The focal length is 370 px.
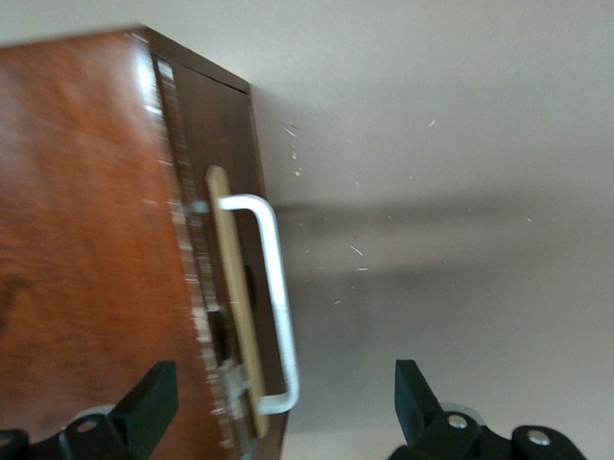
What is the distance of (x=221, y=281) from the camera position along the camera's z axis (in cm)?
22.8

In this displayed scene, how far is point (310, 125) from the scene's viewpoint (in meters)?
0.38

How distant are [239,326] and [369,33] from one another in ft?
0.96

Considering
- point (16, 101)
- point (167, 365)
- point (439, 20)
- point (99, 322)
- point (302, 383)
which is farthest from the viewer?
point (302, 383)

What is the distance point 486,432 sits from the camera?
103 mm

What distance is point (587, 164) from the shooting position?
1.206ft

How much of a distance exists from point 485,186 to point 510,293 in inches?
4.96

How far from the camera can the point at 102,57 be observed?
0.17 m

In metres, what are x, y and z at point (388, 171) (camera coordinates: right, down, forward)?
(0.080, -0.065, 0.383)

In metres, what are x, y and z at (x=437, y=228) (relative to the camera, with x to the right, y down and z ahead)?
(0.136, -0.006, 0.396)

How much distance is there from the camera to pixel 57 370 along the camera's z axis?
22.1 cm

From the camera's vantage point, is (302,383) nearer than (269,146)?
No

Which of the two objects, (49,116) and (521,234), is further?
(521,234)

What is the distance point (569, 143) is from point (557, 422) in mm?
333

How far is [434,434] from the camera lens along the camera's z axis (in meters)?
0.10

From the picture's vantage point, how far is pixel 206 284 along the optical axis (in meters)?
0.21

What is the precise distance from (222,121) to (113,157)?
97 mm

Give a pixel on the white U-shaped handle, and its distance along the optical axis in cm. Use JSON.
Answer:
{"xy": [274, 287], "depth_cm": 24.9}
